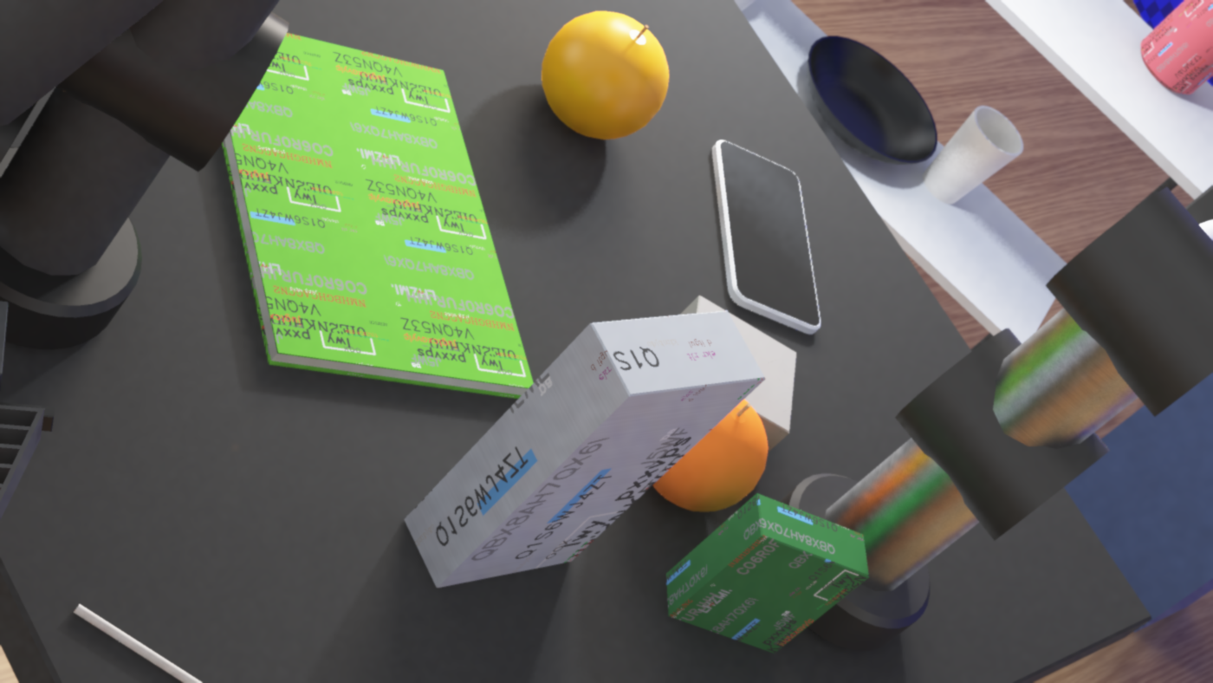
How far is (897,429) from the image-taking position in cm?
139.9

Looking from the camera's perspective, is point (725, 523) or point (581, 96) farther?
point (581, 96)

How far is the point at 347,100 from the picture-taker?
1.26 m

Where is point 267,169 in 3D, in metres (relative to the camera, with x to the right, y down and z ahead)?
(-0.187, -0.095, 1.187)

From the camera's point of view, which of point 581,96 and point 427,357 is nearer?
point 427,357

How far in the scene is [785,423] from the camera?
128.1 cm

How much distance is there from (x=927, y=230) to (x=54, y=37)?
1.47 m

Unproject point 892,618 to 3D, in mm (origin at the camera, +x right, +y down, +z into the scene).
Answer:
(163, 158, 1227)

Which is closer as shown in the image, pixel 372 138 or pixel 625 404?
pixel 625 404

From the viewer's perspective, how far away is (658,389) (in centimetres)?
99.6

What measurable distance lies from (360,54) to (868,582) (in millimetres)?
435

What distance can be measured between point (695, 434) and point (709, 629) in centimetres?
16.1

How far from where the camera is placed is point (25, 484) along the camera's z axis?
98.7cm

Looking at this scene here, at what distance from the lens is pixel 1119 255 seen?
1056mm

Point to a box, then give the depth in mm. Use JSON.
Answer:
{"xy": [766, 574], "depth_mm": 1148}

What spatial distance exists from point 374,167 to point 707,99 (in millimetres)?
340

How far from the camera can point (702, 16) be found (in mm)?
1562

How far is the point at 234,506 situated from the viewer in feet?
3.44
